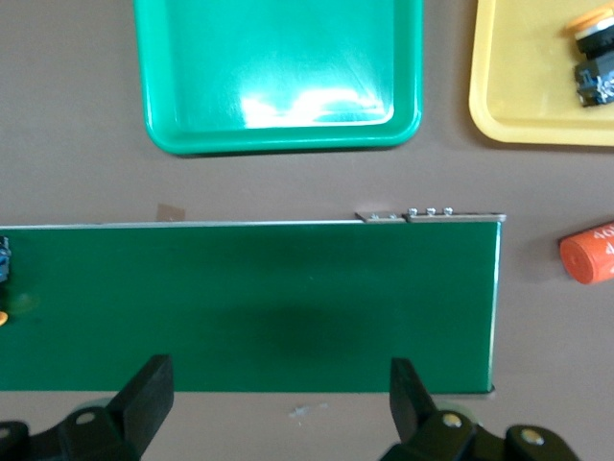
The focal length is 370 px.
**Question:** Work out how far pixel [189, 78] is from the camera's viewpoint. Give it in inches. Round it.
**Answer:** 14 in

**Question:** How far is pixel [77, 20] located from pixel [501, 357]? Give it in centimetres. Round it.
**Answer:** 54 cm

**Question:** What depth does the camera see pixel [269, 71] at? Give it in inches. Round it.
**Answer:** 14 in

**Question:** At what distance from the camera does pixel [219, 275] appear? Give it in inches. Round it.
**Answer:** 12 in

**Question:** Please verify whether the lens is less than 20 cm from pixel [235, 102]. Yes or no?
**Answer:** No

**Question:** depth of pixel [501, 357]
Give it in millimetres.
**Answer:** 387 mm

